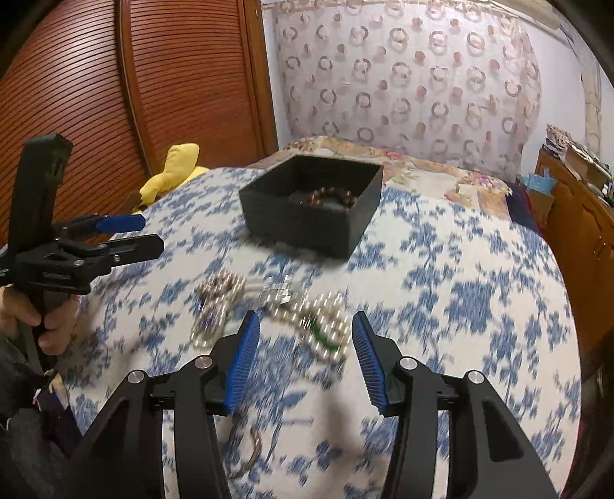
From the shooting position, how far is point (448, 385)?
0.061m

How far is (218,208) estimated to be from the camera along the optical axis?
342 mm

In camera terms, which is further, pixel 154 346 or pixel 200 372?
pixel 154 346

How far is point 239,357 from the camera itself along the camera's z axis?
0.078 metres

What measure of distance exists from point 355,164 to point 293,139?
2.218 meters

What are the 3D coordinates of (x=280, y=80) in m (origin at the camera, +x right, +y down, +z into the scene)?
(-0.247, -1.716, 1.794)

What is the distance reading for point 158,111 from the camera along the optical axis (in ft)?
2.177

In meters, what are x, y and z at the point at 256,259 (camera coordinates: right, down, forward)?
(-0.052, 0.001, 0.247)

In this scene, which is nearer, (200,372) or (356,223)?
(200,372)

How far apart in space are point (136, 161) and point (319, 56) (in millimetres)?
1772

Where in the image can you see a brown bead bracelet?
[332,198]

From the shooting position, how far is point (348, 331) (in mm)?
163

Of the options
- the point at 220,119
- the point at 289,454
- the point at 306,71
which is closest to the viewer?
the point at 289,454

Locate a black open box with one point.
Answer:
(313, 204)

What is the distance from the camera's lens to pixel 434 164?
1103 mm

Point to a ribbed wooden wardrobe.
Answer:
[134,85]

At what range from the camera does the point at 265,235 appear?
0.269 metres

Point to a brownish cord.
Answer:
(256, 452)

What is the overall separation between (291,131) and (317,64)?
76.6 cm

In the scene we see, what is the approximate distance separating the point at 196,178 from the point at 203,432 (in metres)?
0.524

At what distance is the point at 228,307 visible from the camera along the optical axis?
18.2 cm
